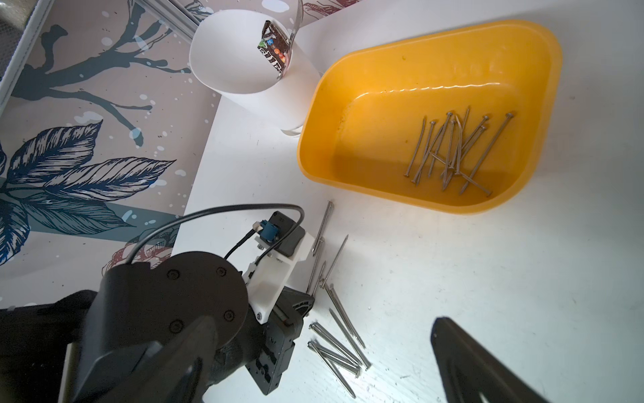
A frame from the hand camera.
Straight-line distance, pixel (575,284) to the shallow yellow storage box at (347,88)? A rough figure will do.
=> Approx. 31 centimeters.
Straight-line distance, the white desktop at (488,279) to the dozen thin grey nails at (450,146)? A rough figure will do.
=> Approx. 13 centimeters.
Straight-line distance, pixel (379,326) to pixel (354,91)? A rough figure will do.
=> Approx. 29 centimeters.
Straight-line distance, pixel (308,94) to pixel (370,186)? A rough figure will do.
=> Approx. 16 centimeters.
